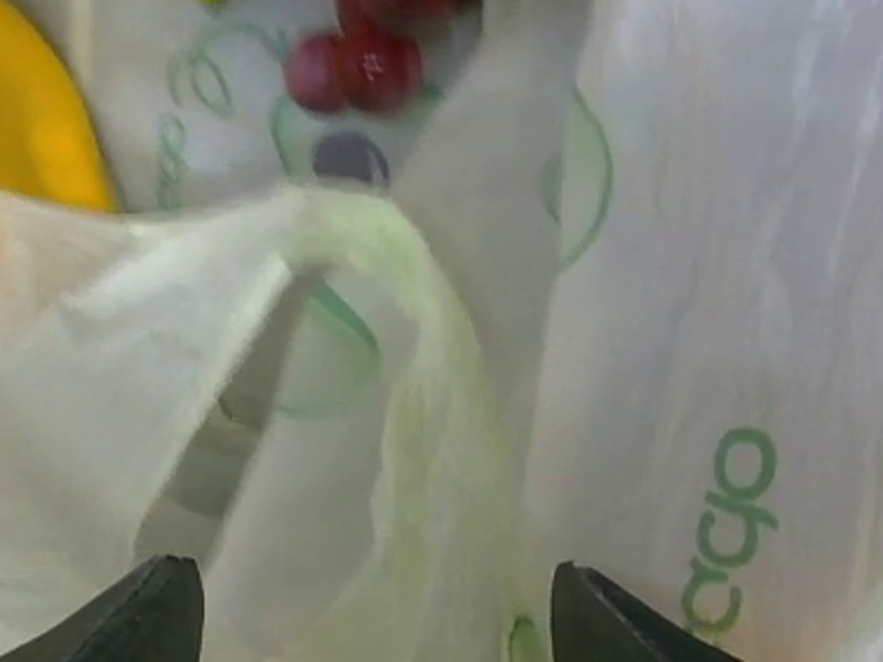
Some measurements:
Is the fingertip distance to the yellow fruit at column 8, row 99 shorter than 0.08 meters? nope
